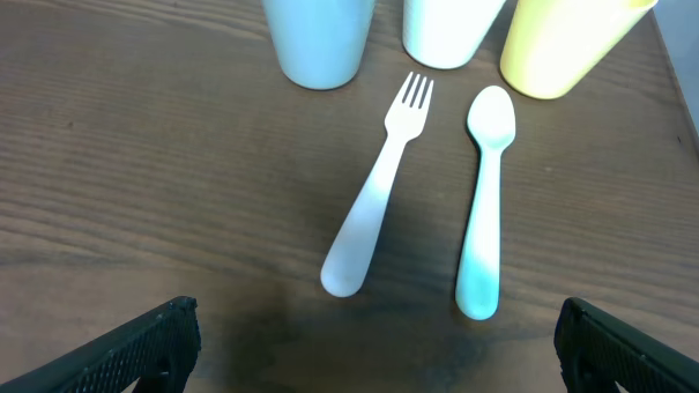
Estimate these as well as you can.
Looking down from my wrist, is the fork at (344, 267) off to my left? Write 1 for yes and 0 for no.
1

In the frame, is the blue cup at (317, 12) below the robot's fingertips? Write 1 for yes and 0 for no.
0

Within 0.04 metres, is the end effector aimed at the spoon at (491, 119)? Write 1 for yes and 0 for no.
0

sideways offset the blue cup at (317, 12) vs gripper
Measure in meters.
0.029 left

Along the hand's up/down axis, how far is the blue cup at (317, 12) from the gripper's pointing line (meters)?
0.068 up

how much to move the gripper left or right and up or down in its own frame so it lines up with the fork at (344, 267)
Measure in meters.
0.013 left / 0.051 down

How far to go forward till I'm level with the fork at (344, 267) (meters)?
0.085

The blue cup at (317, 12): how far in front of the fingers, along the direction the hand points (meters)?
0.148

